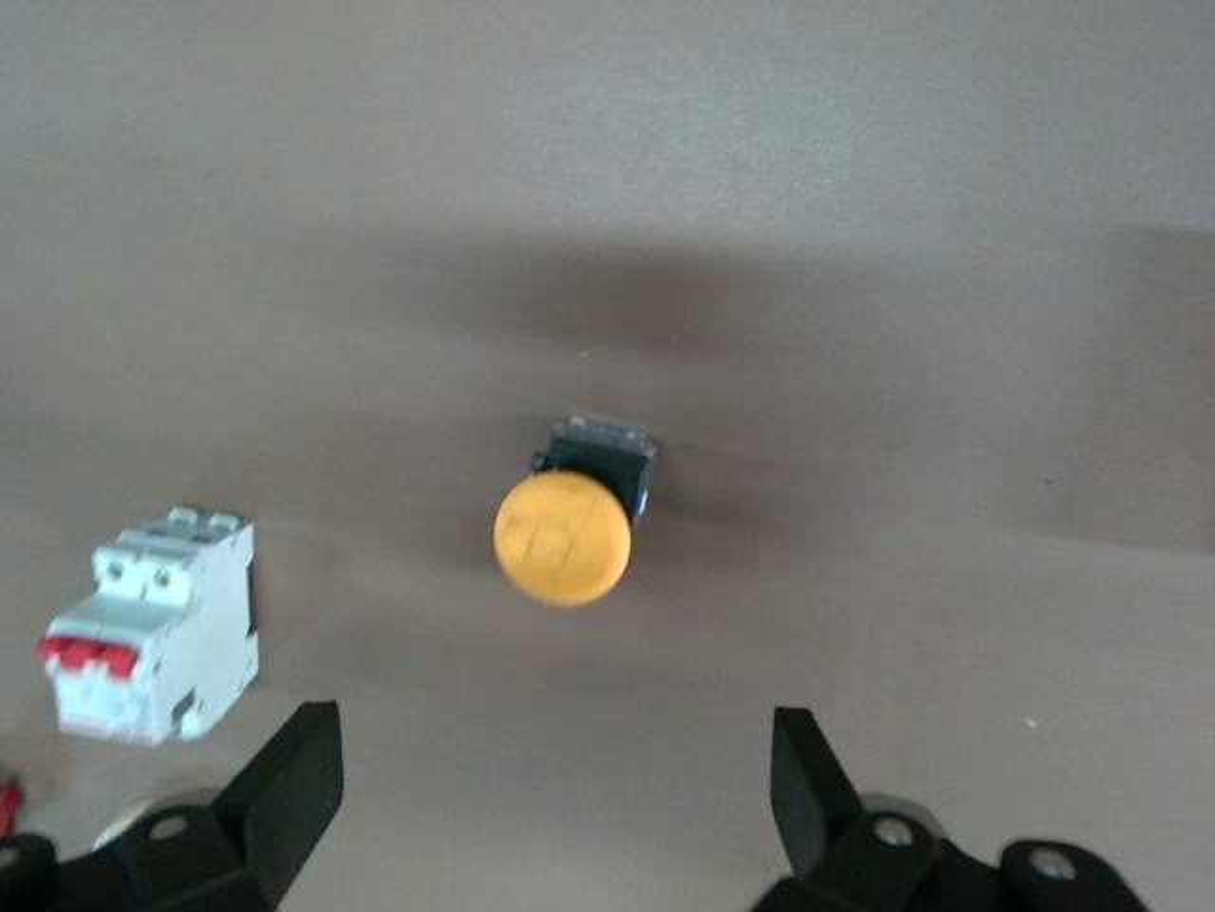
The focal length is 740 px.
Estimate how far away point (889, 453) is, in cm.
27.0
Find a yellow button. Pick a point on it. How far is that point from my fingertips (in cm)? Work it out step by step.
Where the fingertips would meet: at (563, 726), depth ≈ 16.4 cm
Yellow button: at (562, 540), depth ≈ 20.4 cm
Ahead = object depth − fingertip depth = 20.4 − 16.4 = 4.0 cm
Right of the fingertips ≈ -0.3 cm
Down from the fingertips ≈ -3.7 cm
Straight-line distance = √(ahead² + right² + down²) = √(4.0² + (-0.3)² + (-3.7)²) = 5.5 cm
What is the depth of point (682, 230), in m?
0.252
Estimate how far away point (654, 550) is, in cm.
29.0
